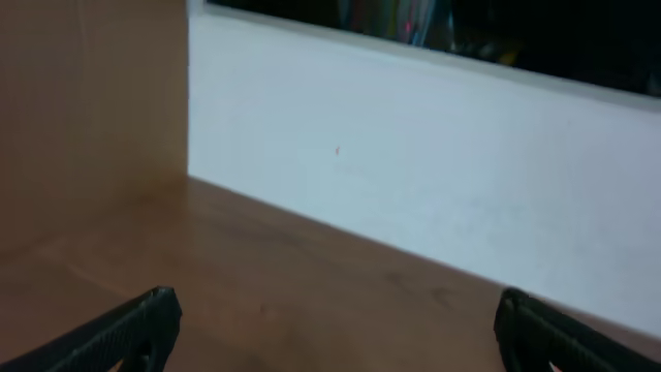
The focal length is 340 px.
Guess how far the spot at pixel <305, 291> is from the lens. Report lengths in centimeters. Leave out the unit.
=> 53.1
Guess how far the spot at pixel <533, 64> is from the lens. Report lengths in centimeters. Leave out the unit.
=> 51.9
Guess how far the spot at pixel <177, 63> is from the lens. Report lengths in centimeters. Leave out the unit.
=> 66.6
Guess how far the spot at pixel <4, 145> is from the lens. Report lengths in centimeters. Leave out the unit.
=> 43.5
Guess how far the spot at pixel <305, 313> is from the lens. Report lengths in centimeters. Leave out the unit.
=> 49.0
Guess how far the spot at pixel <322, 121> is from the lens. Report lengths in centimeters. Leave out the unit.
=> 65.0
